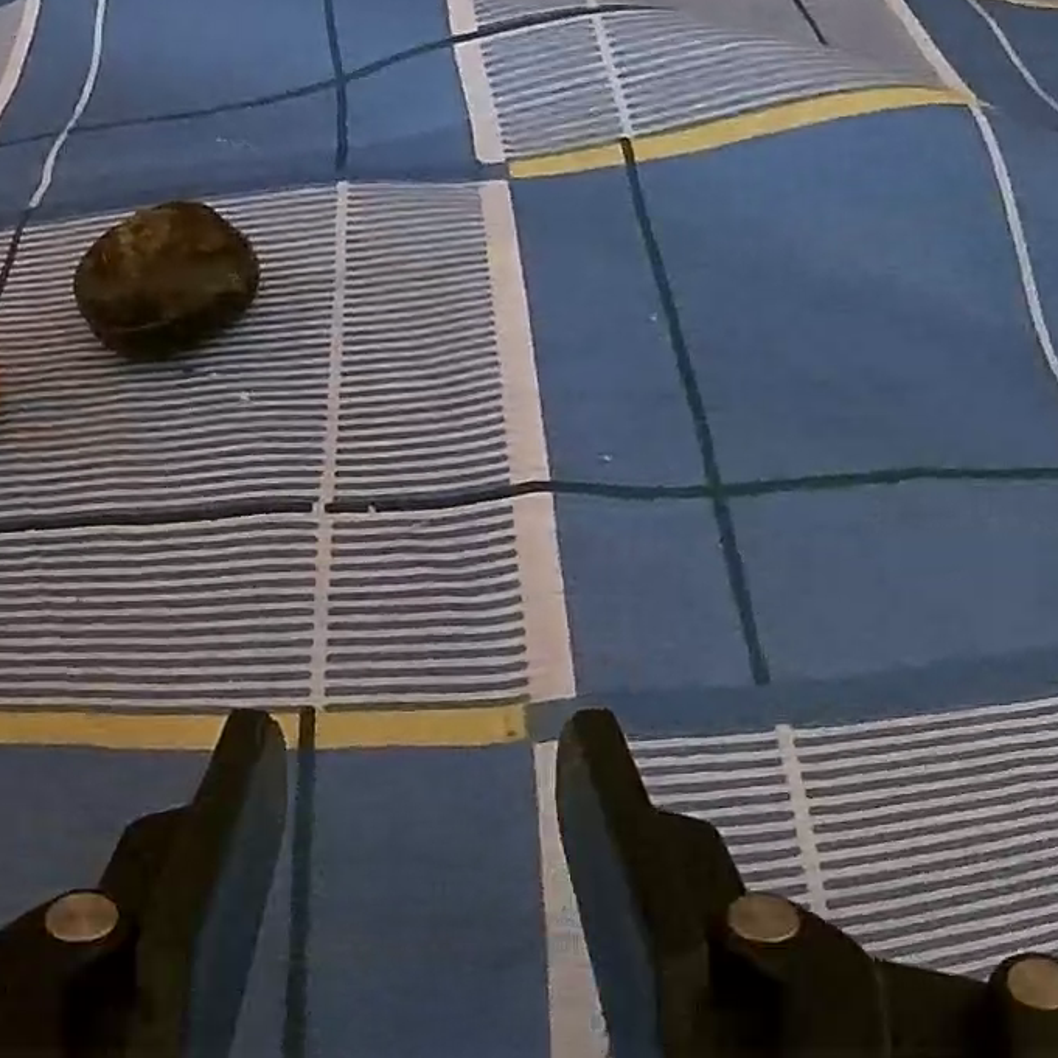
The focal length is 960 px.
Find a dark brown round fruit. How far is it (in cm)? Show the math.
Pixel: (168, 275)
Opposite edges: (89, 327), (239, 233)
Apparent span = √((239 - 89)² + (327 - 233)²) = 177 px
Physical span ≈ 4.0 cm
Distance from the camera = focal length · physical span / apparent span = 960 · 4.0 / 177 = 21.7 cm
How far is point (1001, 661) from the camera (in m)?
0.15
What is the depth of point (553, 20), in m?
0.24
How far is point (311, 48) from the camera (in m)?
0.27
